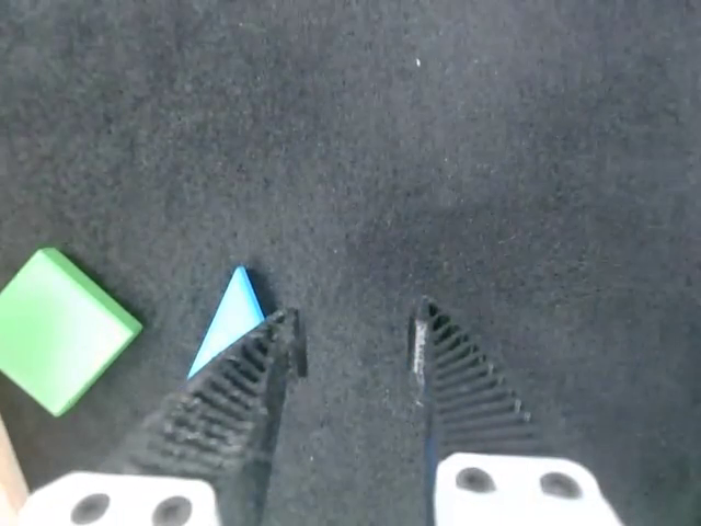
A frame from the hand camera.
Find the real distance, not the image one, between the light blue triangle located at (x=228, y=318) and the green square located at (x=60, y=330). Use cm. Number only.
Answer: 4.7
How far does the camera sit from the green square located at (x=60, y=330) (cm)? Number only.
Answer: 14.0
Find the real distance, not the image one, between point (x=276, y=255) and point (x=636, y=64). Use cm. Number only.
Answer: 11.6
How far into the scene is point (x=619, y=147), counting from the camera (cm)? Number only.
Answer: 14.3
Work out how far the light blue triangle located at (x=228, y=318) is from the camera's viewpoint. Use cm. Number only.
Answer: 14.0
